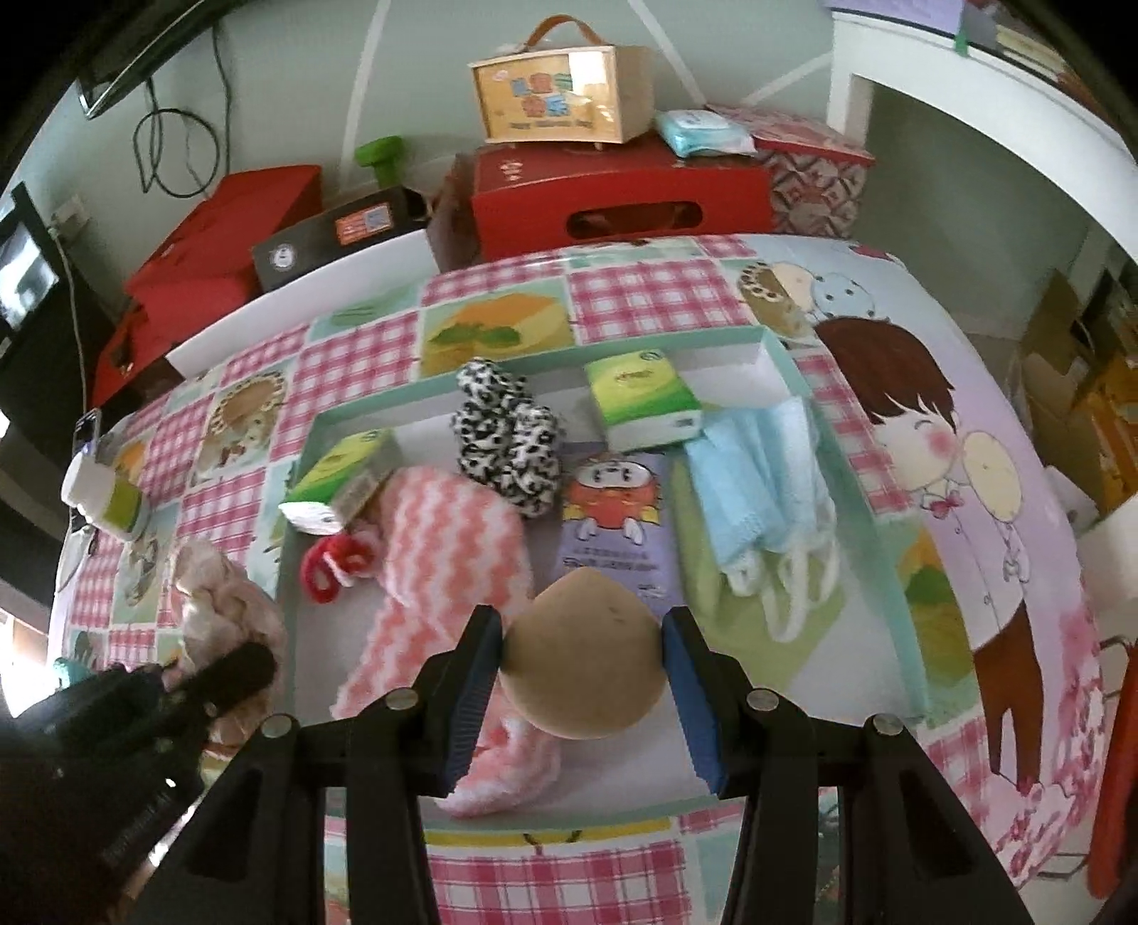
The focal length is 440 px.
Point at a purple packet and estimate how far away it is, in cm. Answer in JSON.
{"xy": [614, 518], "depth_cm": 19.2}
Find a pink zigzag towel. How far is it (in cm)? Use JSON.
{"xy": [456, 553], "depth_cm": 17.4}
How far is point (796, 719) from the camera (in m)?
0.067
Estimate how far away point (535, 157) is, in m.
0.403
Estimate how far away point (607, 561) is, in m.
0.182
